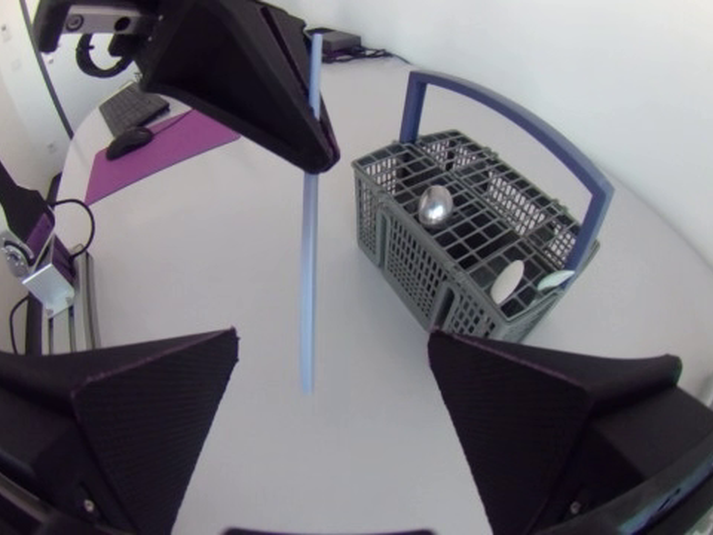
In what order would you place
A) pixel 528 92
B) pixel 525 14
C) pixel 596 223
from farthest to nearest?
1. pixel 528 92
2. pixel 525 14
3. pixel 596 223

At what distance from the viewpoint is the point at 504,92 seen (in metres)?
0.663

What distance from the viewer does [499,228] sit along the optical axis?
0.266m

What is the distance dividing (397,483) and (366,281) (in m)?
0.221

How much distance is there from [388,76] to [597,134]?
53.8 cm

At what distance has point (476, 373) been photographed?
0.253 ft

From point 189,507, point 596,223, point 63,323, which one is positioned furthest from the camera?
point 63,323

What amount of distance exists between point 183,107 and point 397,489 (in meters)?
0.907

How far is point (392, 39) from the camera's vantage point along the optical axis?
85.3cm

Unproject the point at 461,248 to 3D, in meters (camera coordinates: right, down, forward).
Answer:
(0.083, -0.014, 0.260)

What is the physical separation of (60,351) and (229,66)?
1.272 ft

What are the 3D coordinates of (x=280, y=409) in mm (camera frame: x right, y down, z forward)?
(-71, 135, 294)

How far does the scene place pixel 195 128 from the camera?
0.634m

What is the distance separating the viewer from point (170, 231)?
17.41 inches

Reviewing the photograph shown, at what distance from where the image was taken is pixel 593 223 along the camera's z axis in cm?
18.3

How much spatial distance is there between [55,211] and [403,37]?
3.315 feet

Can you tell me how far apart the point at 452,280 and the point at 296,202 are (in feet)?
0.933

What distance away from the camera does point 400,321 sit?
35.3 cm

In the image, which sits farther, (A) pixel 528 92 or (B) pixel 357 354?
(A) pixel 528 92

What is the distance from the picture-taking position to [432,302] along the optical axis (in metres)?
0.302

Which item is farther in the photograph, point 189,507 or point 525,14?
point 525,14

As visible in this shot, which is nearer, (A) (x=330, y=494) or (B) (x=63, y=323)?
(A) (x=330, y=494)

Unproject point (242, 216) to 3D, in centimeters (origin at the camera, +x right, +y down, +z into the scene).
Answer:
(-16.1, -7.2, 45.6)
